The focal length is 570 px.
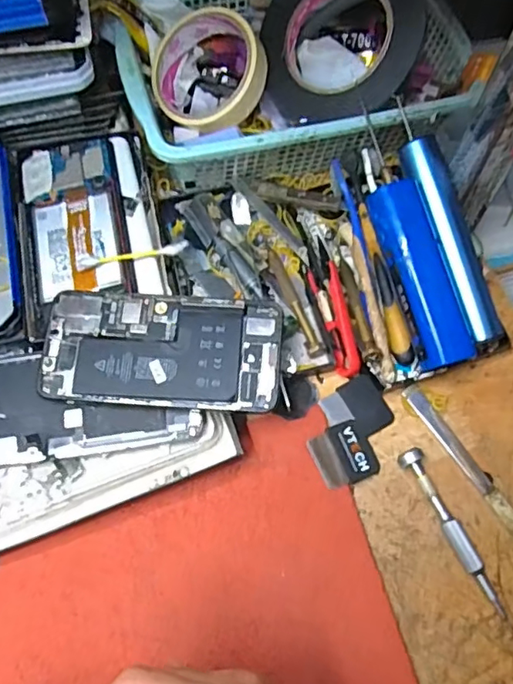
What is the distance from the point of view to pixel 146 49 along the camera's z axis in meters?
0.460

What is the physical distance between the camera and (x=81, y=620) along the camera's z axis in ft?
1.092

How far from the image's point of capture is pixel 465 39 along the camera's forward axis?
1.504 feet

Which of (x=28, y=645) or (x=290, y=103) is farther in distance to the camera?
(x=290, y=103)

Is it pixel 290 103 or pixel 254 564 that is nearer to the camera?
pixel 254 564

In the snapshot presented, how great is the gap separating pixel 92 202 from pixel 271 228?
0.137m

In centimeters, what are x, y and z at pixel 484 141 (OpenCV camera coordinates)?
(14.7, -12.9, 37.0)

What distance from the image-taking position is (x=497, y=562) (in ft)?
1.181

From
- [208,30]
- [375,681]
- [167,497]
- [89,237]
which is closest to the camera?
[375,681]

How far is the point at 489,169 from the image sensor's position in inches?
15.19

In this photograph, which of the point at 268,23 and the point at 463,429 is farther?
the point at 268,23

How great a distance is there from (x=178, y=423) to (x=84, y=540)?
0.092m

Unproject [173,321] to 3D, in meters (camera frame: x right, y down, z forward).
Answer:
(-0.056, -0.013, 0.380)

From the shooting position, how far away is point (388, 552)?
360 mm

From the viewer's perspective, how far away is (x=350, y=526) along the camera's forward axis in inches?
14.28

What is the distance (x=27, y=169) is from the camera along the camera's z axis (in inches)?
17.36

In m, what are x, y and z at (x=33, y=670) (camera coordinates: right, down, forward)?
(-0.126, 0.186, 0.320)

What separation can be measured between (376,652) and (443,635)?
1.73 inches

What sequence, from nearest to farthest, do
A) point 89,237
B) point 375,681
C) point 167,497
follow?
1. point 375,681
2. point 167,497
3. point 89,237

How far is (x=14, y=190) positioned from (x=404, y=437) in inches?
13.47

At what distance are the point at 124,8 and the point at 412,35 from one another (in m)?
0.222

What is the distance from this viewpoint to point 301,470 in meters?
0.376

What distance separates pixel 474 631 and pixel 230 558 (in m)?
0.152
